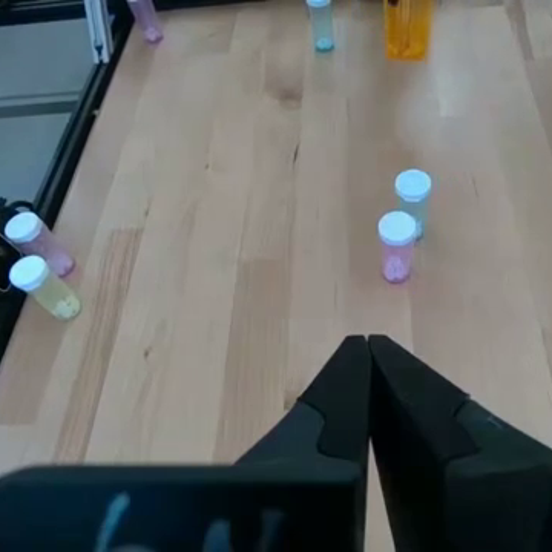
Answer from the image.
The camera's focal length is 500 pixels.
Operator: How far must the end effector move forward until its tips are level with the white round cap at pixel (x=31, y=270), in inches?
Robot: About 9.7 in along the axis.
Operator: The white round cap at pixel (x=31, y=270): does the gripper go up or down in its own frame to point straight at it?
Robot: It's down in the gripper's frame.
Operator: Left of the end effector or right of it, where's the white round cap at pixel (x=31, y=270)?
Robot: Left, that's it.
